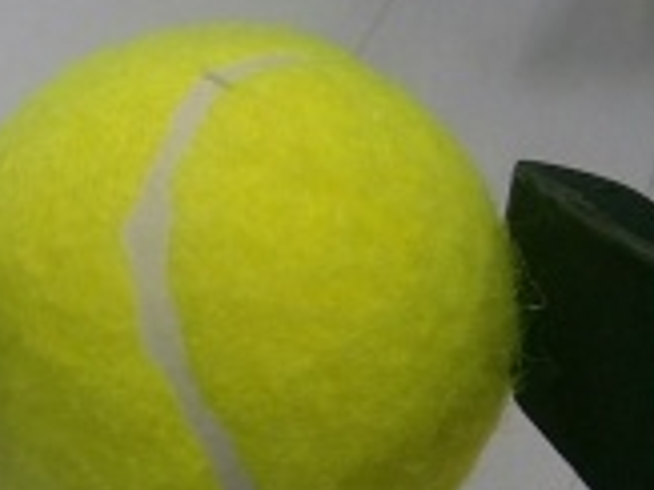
Depth reading at point (238, 170)? Give it in metres.

approx. 0.088m

What's the straight distance from the tennis ball at (226, 307) over to point (58, 395)? Give it in metres.

approx. 0.020m

Please report the distance between the lens and the tennis ball at (226, 307). Give it in metres.

approx. 0.085m

quick q: point (302, 122) under 0.053m from the cam?

no

How far away from the viewer does point (619, 18) sit? Give it in metres.

approx. 0.320m

depth from camera for point (58, 395)
Give it in metres.

approx. 0.087m

